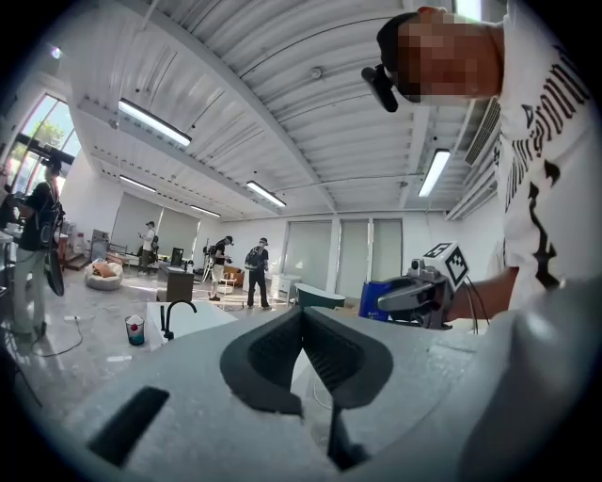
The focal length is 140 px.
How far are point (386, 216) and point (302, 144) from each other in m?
2.841

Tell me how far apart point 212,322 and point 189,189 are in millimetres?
4233

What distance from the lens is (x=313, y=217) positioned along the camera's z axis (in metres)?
4.406

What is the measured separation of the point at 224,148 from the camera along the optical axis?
204.9cm

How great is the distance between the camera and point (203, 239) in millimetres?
5031

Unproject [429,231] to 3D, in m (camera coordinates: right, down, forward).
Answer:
(3.232, -0.170, 2.878)

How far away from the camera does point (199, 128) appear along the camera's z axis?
1563 millimetres

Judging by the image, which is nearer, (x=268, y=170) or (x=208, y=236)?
(x=268, y=170)

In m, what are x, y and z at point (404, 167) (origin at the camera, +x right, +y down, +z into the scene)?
(1.776, -1.217, 1.976)

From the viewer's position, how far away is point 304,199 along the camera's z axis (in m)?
3.804

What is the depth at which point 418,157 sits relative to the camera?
1.473 m

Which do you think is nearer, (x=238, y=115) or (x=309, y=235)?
(x=238, y=115)

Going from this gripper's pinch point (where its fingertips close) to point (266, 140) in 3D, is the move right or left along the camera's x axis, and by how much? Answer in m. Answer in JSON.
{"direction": "left", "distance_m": 0.541}

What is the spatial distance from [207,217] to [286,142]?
4.989 meters

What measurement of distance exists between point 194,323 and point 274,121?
251.9 centimetres

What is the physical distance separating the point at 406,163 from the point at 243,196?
3.641 meters

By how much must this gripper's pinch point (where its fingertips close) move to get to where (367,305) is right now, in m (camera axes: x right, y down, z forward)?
(0.097, 0.055, 0.093)

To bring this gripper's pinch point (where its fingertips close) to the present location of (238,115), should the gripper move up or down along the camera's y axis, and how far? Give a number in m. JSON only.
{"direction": "up", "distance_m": 1.667}

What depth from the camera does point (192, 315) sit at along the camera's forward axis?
1.221 metres

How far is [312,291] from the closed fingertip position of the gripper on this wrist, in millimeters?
3514

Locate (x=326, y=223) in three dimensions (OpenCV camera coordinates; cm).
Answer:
(77.0, -43.4, 424.4)

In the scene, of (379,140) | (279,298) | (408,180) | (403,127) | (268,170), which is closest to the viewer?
(403,127)

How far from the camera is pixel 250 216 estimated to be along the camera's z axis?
5.247 meters

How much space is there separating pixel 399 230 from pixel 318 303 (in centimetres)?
280.0

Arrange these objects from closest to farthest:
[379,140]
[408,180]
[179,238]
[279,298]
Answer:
[379,140] → [408,180] → [279,298] → [179,238]

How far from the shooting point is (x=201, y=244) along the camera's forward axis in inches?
196.36

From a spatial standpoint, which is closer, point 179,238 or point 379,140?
point 379,140
